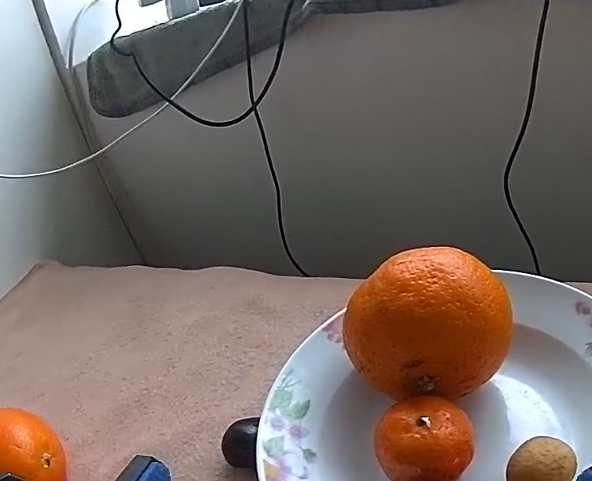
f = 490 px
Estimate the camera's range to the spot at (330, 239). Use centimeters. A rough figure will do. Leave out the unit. 49
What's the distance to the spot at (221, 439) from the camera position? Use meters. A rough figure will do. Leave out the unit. 0.23
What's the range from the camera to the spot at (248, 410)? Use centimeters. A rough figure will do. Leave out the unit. 25
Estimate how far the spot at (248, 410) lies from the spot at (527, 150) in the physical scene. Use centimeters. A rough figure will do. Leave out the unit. 29
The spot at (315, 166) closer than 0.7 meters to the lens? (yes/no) Yes
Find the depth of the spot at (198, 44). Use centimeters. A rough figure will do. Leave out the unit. 44
